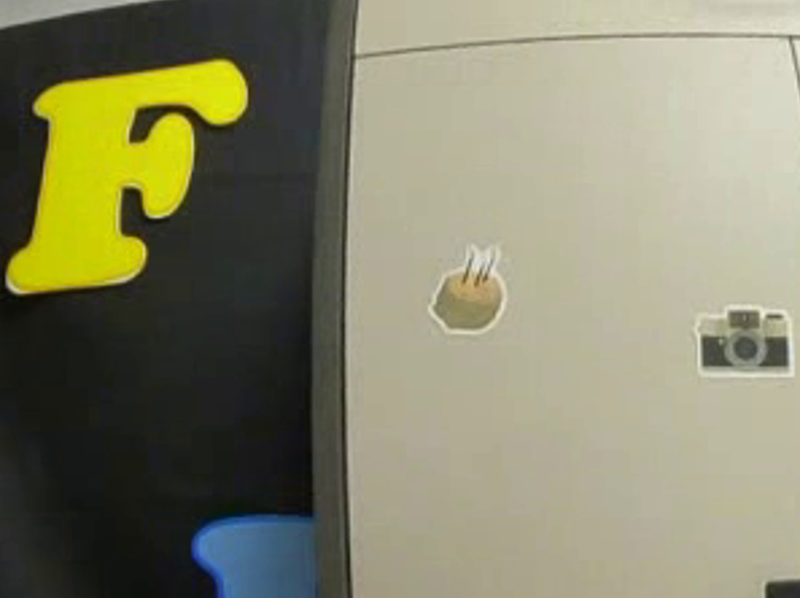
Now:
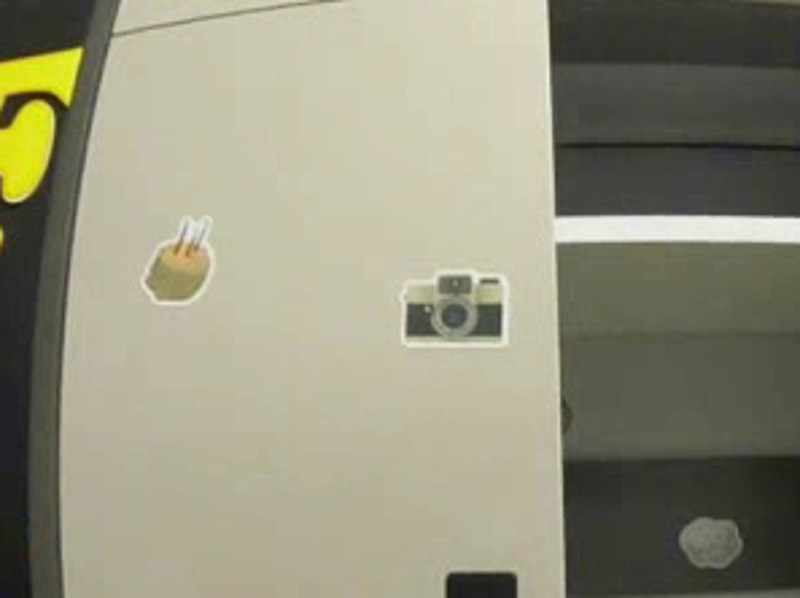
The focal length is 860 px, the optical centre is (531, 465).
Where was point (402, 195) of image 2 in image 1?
[681, 232]
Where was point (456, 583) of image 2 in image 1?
[774, 590]
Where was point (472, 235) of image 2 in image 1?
[752, 272]
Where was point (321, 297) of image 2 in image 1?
[611, 328]
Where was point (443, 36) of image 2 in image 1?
[700, 80]
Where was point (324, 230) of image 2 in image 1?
[613, 264]
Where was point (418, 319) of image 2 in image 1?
[712, 350]
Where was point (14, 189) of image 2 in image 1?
[157, 205]
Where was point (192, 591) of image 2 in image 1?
out of view
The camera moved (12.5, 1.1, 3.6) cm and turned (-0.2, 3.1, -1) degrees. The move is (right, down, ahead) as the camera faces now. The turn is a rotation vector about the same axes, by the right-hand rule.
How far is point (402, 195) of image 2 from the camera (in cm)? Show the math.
Same point in image 1: (681, 232)
Lens distortion: too large to triangulate
Depth ≈ 40.7 cm
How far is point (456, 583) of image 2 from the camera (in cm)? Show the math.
Same point in image 1: (774, 590)
Lens distortion: too large to triangulate
Depth ≈ 36.1 cm
